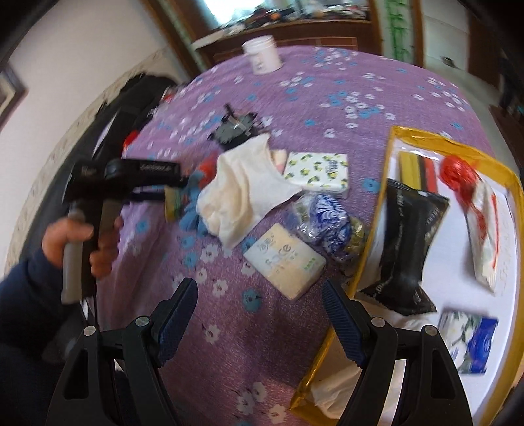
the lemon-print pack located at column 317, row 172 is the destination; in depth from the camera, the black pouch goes farther
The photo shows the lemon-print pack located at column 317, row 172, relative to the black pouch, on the left.
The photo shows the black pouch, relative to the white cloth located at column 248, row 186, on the right.
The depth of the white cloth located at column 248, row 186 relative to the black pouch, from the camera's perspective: farther.
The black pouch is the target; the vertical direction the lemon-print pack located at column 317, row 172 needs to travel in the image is down.
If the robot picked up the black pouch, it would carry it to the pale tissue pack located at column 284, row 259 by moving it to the left in the frame.
